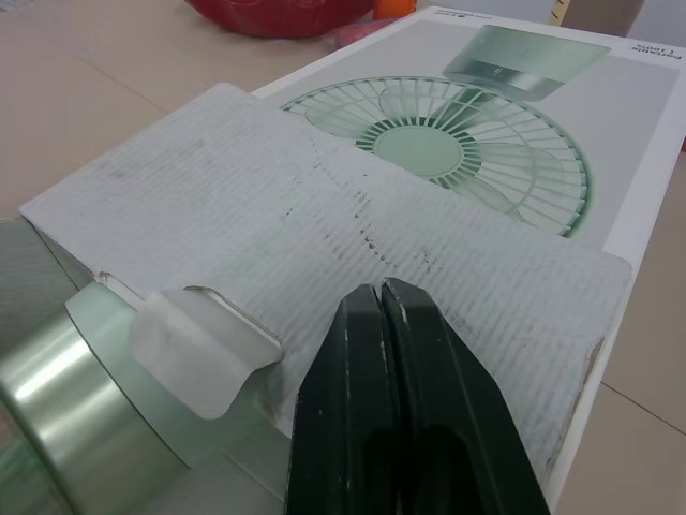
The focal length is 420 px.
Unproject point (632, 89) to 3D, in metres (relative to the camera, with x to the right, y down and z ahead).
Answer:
(0.113, -0.066, 0.163)

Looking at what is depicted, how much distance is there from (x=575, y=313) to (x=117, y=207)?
0.409 ft

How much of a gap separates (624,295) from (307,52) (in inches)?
14.77

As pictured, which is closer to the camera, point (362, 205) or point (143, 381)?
point (143, 381)

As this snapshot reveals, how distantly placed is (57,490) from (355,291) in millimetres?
74

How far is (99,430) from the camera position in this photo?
9.0 cm

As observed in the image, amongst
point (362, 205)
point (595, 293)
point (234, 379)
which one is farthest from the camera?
point (362, 205)

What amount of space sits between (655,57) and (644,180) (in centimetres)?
9.1

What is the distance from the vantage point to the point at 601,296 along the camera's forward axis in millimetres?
98

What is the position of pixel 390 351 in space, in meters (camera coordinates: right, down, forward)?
(0.008, 0.016, 0.073)

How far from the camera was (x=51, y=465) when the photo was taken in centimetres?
8.5

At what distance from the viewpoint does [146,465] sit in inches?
3.70

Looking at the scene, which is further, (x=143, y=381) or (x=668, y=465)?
(x=668, y=465)

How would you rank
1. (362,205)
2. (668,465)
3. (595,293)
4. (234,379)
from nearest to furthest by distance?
1. (234,379)
2. (595,293)
3. (362,205)
4. (668,465)

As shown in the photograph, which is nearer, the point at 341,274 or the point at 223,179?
the point at 341,274

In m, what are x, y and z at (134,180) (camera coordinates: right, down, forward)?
(-0.065, -0.024, 0.128)

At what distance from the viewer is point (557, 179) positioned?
0.131 m

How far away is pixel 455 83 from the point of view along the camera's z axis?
17.2 centimetres

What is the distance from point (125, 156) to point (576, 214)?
0.140 metres

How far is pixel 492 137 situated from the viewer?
0.479ft

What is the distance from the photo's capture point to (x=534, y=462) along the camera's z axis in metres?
0.076

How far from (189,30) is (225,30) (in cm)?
3.6

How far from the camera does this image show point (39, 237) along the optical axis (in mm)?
126
